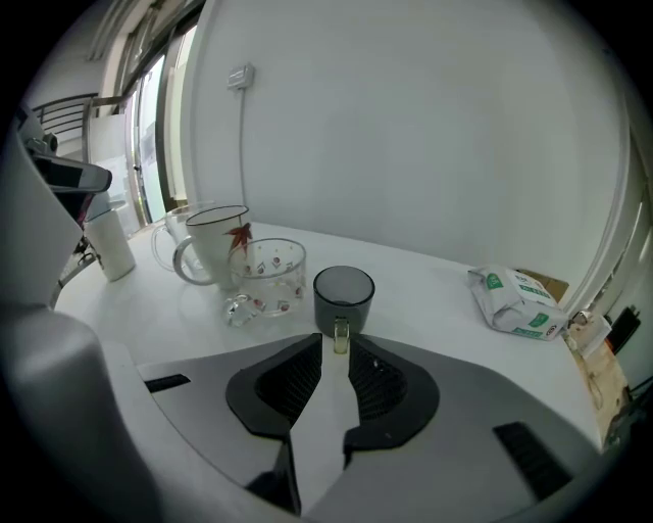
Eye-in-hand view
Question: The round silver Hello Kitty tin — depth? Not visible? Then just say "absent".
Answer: absent

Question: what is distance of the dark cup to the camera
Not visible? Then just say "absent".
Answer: 13.6 centimeters

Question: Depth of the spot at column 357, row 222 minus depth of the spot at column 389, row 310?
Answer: 27.8 centimeters

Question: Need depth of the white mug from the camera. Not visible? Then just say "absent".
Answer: 13.7 centimeters

